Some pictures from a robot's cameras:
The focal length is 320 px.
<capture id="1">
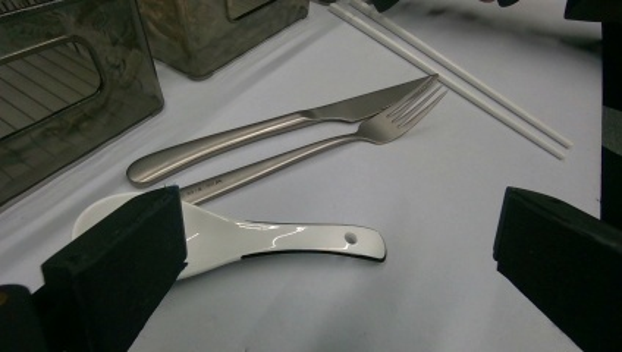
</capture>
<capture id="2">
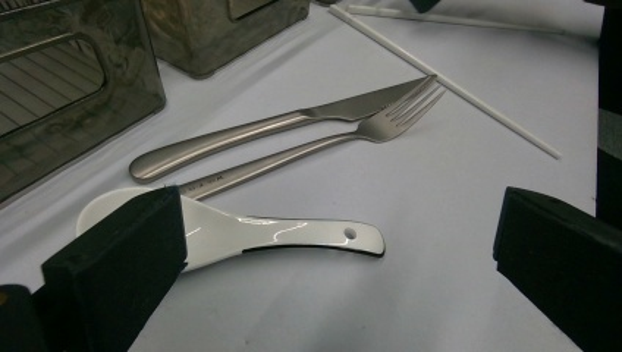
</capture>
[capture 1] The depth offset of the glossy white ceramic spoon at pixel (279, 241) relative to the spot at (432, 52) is -14 centimeters.
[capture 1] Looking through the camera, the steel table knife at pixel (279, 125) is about 20 centimeters away.
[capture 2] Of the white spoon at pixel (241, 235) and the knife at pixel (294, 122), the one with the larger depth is the knife.
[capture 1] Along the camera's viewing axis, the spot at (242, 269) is 15 centimeters out.
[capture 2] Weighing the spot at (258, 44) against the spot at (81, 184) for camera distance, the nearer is the spot at (81, 184).
